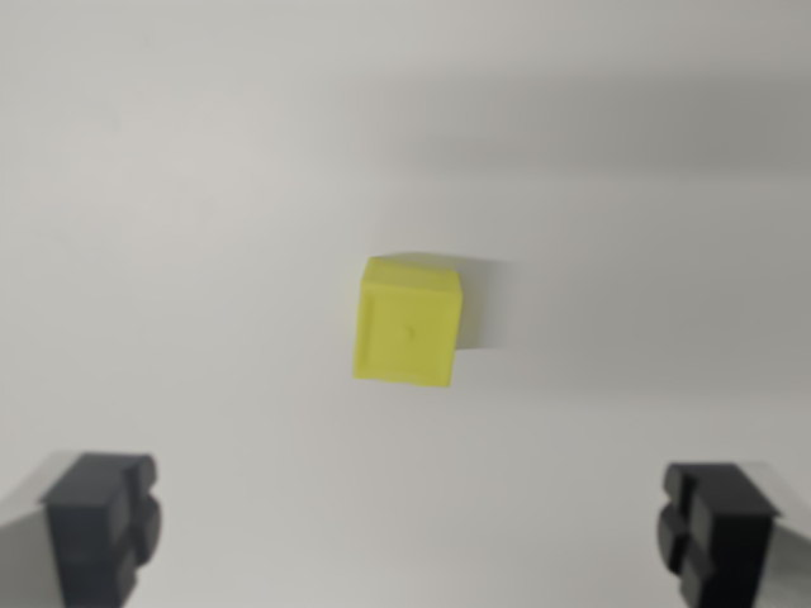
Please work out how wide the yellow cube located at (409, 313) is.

Approx. 2 in.

